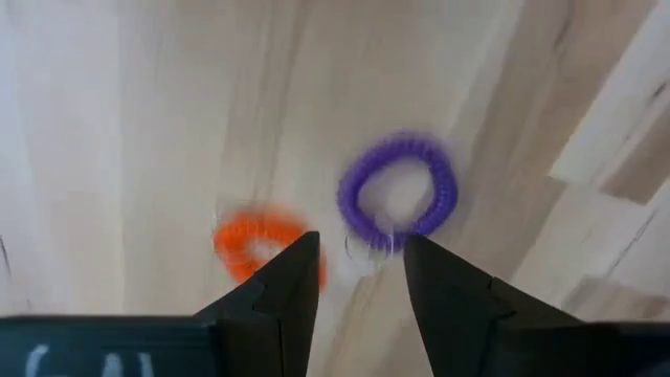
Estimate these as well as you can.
Tell me the distance from the viewpoint to pixel x=625, y=187. Roughly is fine. Say it as you would aloud.
Answer: Fourteen centimetres.
how far between pixel x=65, y=312 and pixel x=30, y=78
Roughly is fine. Say it as you would aloud.
Answer: Fifteen centimetres.
In this image, which is closer: pixel x=235, y=115 or pixel x=506, y=306?
Answer: Pixel x=506, y=306.
Pixel x=45, y=150 from pixel x=235, y=115, distance? Roughly is fine. Say it as you would aloud.
Answer: Ten centimetres.
In terms of depth, which comes first from the camera: pixel x=215, y=27 or pixel x=65, y=312?
Answer: Pixel x=215, y=27.
Give me the depth of pixel x=45, y=150. Roughly is fine. Say it as you would aloud.
Answer: Sixteen centimetres.
From the camera, how far is pixel x=30, y=78? Roughly is fine. Say it as you would aloud.
Answer: Fourteen centimetres.
How far does pixel x=215, y=27 sit from pixel x=625, y=187? Roughly is fine. Say it as you would aloud.
Answer: Eighteen centimetres.
